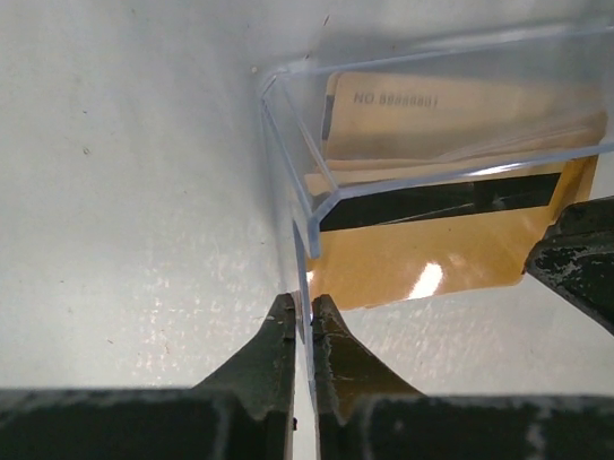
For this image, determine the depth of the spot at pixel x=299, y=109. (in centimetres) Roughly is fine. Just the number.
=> 13
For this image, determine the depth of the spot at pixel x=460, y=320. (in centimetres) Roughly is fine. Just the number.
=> 21
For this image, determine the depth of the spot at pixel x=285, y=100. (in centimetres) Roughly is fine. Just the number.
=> 13
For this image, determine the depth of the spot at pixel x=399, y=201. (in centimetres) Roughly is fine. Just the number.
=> 15
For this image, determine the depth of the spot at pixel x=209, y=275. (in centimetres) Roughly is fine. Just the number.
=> 16
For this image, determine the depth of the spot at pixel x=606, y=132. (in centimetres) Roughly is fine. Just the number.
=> 17
